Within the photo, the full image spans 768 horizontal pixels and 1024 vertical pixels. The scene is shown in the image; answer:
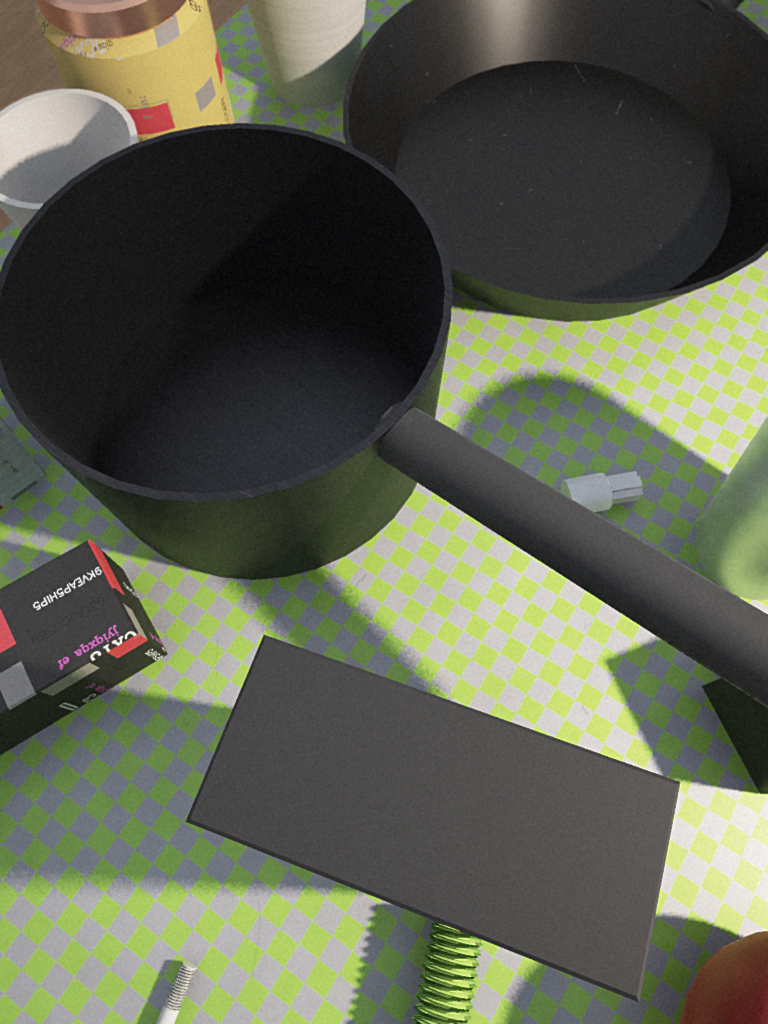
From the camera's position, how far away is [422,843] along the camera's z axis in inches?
5.31

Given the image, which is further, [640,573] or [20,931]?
[20,931]

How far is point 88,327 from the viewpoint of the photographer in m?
0.33

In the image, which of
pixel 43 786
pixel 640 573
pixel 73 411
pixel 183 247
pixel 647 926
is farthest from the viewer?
pixel 183 247

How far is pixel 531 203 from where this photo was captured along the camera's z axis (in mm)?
402

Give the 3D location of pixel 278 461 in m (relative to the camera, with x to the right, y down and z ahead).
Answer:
(-0.050, -0.024, 0.345)

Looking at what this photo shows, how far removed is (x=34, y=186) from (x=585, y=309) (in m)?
0.27

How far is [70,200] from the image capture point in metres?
0.29

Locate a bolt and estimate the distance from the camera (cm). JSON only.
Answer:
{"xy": [177, 994], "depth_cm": 26.1}

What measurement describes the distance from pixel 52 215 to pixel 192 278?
86 mm

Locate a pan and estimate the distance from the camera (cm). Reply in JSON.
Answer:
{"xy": [574, 145], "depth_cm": 41.8}

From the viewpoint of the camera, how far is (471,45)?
432 millimetres

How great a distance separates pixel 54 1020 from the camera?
0.27 metres

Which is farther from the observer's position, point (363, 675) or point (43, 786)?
point (43, 786)

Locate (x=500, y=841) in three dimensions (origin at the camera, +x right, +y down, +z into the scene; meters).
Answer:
(0.021, 0.061, 0.135)

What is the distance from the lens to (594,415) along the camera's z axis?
0.36 m

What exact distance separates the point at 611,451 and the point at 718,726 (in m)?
0.13

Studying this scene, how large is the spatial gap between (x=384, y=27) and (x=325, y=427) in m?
0.23

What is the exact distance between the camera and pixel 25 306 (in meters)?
0.29
